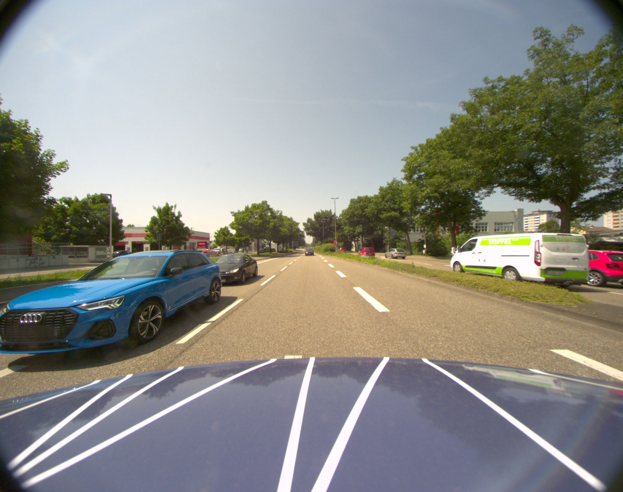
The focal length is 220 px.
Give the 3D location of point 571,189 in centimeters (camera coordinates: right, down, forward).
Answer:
(1715, -387, 1451)

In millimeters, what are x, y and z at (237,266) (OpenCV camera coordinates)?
(-3477, 852, 10138)

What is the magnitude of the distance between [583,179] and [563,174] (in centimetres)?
124

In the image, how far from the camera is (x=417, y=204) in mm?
25592

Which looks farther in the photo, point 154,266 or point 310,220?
point 310,220

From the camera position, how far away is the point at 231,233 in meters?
57.8

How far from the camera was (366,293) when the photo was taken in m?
7.75

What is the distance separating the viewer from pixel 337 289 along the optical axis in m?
8.59

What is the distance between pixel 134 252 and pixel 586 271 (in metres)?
67.4

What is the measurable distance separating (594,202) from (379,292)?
17.8 meters

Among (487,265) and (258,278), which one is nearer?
(487,265)

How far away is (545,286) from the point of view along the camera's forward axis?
6.88 m

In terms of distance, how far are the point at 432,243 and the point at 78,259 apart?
48877 mm

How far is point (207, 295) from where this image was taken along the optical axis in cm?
595

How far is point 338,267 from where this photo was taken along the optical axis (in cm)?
1784

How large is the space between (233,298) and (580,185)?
2305cm

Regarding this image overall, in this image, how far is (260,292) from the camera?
8.53 metres

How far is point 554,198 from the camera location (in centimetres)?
1570

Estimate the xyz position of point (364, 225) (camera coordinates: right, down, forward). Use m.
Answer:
(14.14, -6.19, 59.83)

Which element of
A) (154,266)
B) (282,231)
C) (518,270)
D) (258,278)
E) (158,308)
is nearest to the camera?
(158,308)

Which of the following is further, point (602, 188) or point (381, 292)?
point (602, 188)

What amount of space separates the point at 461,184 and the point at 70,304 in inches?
869

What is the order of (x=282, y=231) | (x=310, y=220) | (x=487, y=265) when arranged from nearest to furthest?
1. (x=487, y=265)
2. (x=282, y=231)
3. (x=310, y=220)
